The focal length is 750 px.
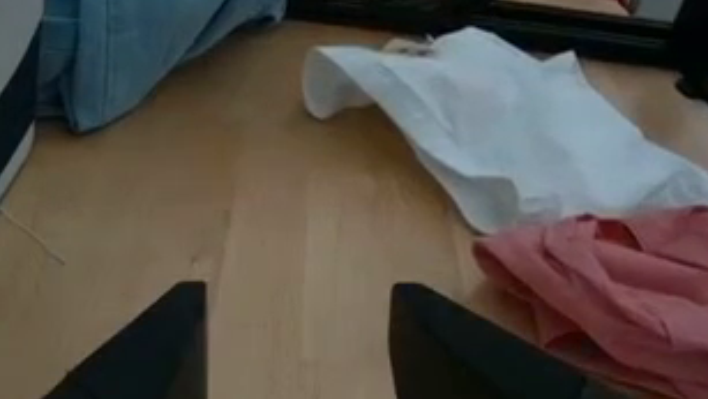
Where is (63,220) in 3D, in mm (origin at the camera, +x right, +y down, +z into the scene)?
(-161, 12, 396)

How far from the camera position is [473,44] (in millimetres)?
568

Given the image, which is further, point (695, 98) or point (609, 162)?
point (695, 98)

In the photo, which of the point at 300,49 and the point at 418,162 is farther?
the point at 300,49

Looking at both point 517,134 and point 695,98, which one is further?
point 695,98

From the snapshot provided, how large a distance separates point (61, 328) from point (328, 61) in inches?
10.13

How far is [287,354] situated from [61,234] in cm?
14.2

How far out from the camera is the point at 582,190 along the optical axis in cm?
47.7

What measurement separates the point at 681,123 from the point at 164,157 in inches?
16.36

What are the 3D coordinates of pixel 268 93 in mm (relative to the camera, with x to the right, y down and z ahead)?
(-66, -80, 560)

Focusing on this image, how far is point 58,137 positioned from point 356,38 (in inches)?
11.83

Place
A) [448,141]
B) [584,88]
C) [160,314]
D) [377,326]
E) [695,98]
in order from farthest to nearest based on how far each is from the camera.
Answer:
[695,98] → [584,88] → [448,141] → [377,326] → [160,314]

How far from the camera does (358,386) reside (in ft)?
1.131

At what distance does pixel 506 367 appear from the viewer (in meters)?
0.081

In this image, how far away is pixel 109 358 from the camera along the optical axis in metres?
0.077

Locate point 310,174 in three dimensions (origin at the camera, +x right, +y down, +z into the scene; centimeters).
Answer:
(-3.0, -1.6, 48.1)

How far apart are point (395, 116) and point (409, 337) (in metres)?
0.387

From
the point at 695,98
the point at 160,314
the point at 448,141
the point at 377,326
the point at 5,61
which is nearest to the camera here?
the point at 160,314

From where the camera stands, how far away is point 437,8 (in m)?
0.702

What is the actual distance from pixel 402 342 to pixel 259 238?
0.321m

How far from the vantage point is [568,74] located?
0.590 meters

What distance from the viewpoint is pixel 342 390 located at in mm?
342

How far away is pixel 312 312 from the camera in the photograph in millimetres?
378
